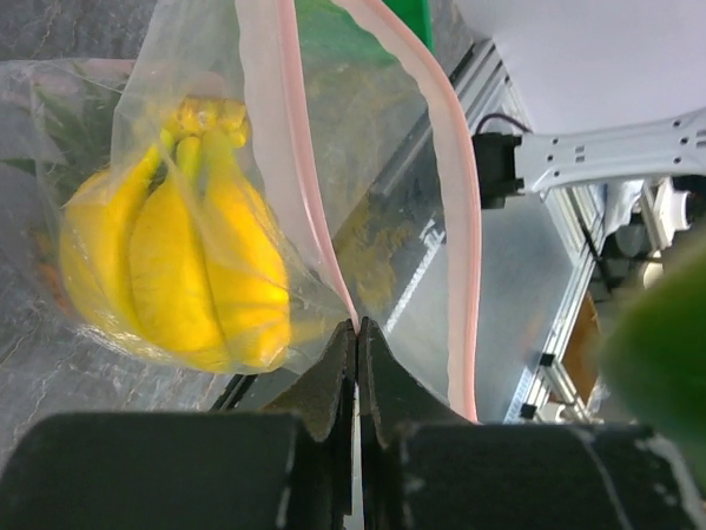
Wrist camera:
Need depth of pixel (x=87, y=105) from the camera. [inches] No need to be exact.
14 in
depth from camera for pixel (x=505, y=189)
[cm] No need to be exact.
51 cm
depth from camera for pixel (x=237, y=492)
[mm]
30 mm
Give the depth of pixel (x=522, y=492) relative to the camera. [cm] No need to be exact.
3 cm
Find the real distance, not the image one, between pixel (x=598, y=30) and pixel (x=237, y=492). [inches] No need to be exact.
32 in
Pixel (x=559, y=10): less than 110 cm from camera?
yes
